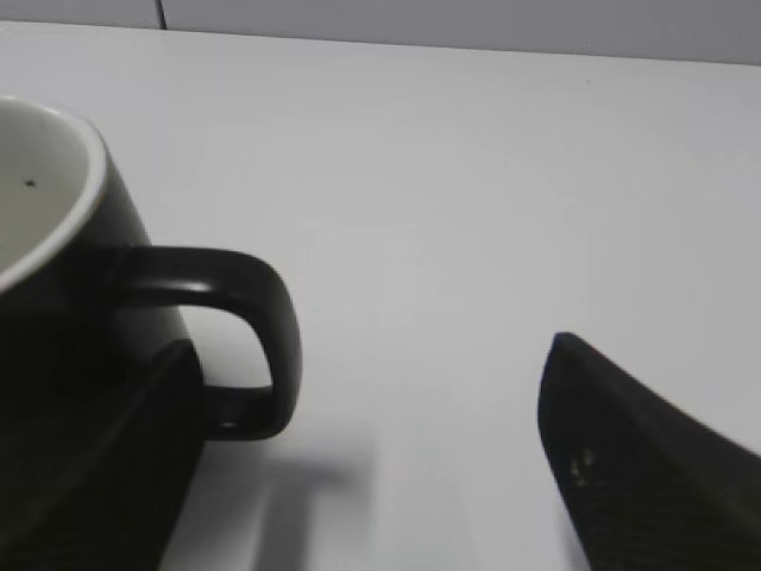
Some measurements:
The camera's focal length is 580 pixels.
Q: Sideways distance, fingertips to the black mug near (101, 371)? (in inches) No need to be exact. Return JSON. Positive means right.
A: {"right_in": -2}
